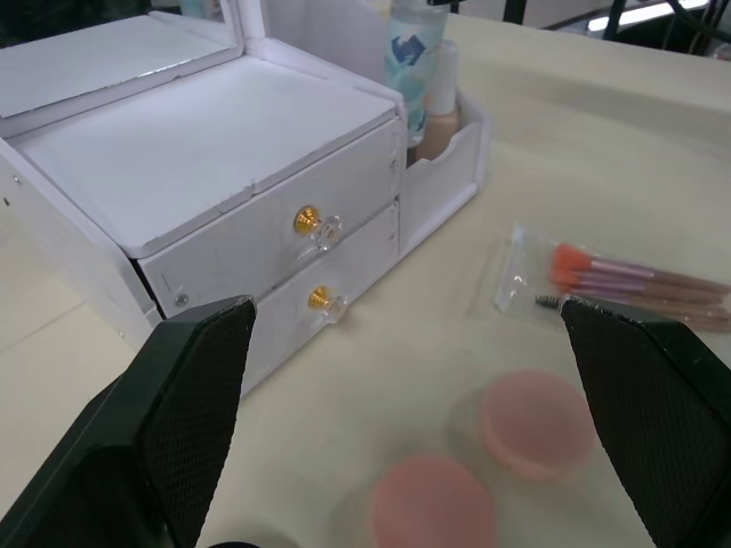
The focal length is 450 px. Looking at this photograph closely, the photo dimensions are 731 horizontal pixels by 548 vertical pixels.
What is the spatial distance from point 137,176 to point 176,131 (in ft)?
0.14

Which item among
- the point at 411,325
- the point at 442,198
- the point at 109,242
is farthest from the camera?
the point at 442,198

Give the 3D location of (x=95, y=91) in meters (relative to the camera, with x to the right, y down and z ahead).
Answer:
(-0.147, -0.094, 0.238)

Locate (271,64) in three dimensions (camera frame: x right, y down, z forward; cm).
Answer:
(-6.1, -12.6, 27.9)

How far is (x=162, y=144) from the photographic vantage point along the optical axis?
8.10 inches

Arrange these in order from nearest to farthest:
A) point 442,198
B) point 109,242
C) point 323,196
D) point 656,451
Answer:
point 656,451 → point 109,242 → point 323,196 → point 442,198

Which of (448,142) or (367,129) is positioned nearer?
(367,129)

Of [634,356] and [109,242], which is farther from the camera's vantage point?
[109,242]

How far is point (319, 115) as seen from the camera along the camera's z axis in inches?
8.87

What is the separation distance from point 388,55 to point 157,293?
0.639 feet

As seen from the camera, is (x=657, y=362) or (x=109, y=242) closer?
(x=657, y=362)

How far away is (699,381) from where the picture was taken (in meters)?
0.06

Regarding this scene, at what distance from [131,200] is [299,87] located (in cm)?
12.3

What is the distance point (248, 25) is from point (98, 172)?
0.15m

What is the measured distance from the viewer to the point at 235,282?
191 mm

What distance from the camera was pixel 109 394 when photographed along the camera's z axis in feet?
0.20

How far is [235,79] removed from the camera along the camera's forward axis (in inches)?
10.37

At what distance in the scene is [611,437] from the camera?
82 mm

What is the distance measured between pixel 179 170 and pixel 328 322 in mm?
121

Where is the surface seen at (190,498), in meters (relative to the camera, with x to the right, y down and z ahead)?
(-0.027, 0.035, 0.067)

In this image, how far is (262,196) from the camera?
0.18 m

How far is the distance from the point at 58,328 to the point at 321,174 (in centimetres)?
20.7

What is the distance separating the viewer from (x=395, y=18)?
252 mm
